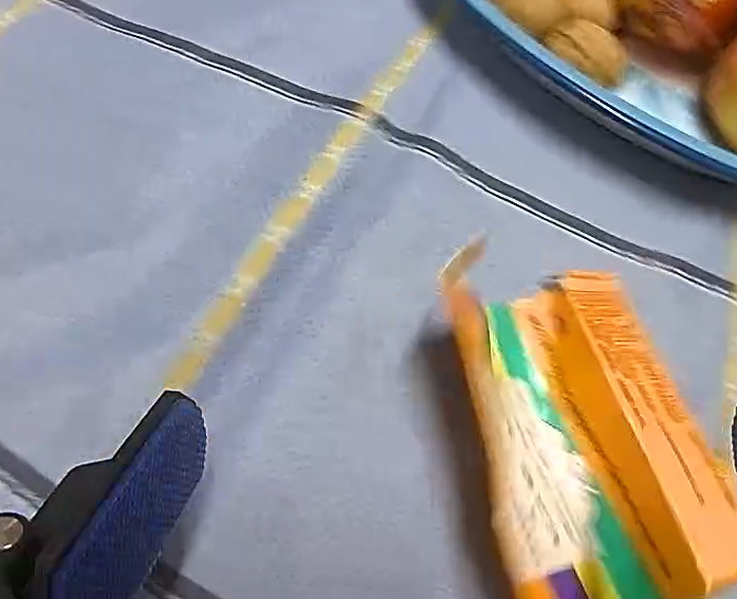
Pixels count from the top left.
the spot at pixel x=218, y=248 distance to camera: 18.8cm
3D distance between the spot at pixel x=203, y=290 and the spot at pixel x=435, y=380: 6.9cm
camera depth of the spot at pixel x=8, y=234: 17.6cm
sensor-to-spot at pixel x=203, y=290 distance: 18.0cm
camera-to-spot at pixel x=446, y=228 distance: 20.7cm
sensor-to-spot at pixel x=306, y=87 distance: 23.0cm
